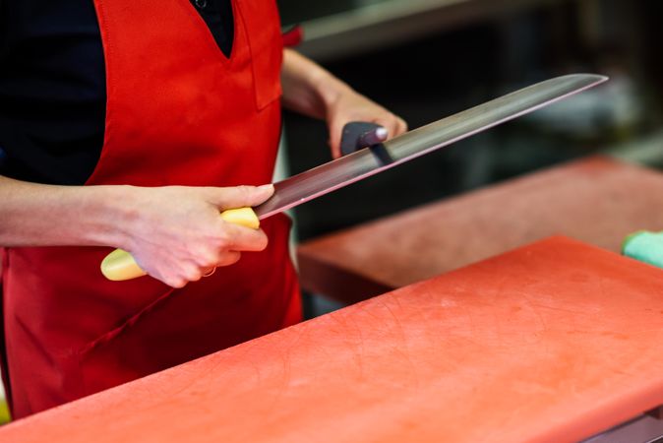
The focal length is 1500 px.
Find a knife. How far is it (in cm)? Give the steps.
Position in the image: (385, 157)
Endpoints: (101, 271), (605, 78)
Size in the image = √((605 - 101)² + (271 - 78)²) = 540 px
Real size ≈ 45.4 cm
Depth = focal length · real size / size in the image = 1500 · 45.4 / 540 = 126.1 cm
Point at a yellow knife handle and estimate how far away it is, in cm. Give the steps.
Position in the image: (129, 265)
Endpoints: (101, 273), (255, 214)
Size in the image = √((255 - 101)² + (273 - 214)²) = 165 px
Real size ≈ 13.4 cm
Depth = focal length · real size / size in the image = 1500 · 13.4 / 165 = 121.8 cm
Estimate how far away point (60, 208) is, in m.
1.22
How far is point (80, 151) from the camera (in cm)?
129.5
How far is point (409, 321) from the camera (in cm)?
126.1
